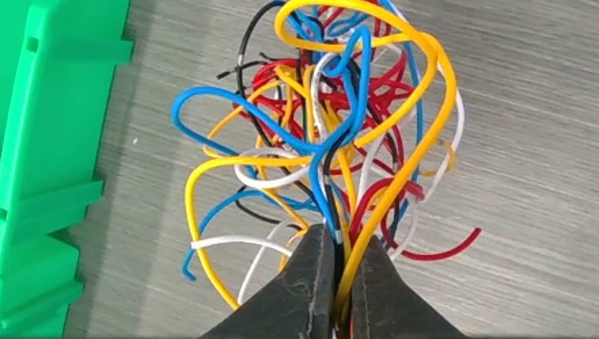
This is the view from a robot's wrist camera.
Can you tell how far pixel column 295, row 322 is from the camera?
(1) 4.0 centimeters (2) 8.6 centimeters
Answer: 2
Please report the distance between the lens and pixel column 546, row 281.
(1) 63.7 centimeters (2) 30.6 centimeters (3) 132.8 centimeters
Answer: 2
Which is nearer in depth, pixel column 29, row 160 or pixel column 397, row 319?
(1) pixel column 397, row 319 (2) pixel column 29, row 160
Answer: 1
Tell me the distance from the camera to pixel column 74, row 190.
(1) 65.7 centimeters (2) 35.8 centimeters (3) 120.3 centimeters
Answer: 2
